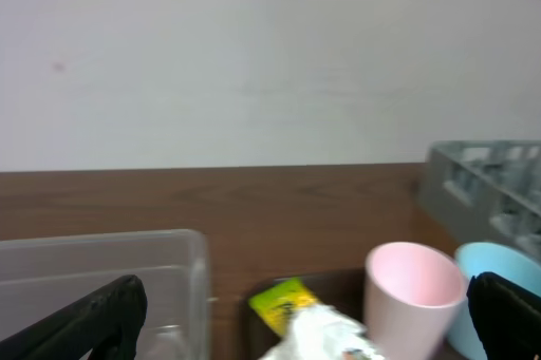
the light-blue cup near (481,258) left or right of hand = right
the light-blue cup near (481,258) observed depth (centimetres) = 31
